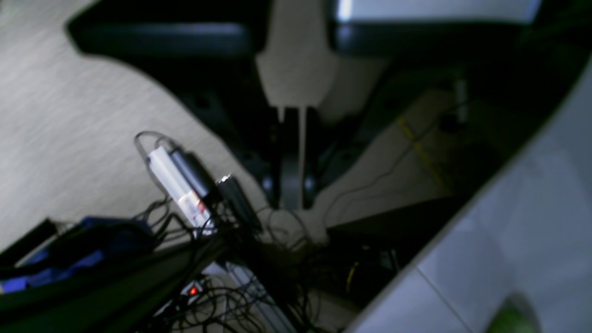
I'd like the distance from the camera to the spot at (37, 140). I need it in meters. 0.804 meters
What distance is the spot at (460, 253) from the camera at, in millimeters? 175 millimeters
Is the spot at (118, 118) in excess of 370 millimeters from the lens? yes
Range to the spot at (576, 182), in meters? 0.199 meters
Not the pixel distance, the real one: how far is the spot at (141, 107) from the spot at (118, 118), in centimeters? 7.8 centimeters
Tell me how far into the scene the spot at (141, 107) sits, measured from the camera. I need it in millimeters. 855 millimeters
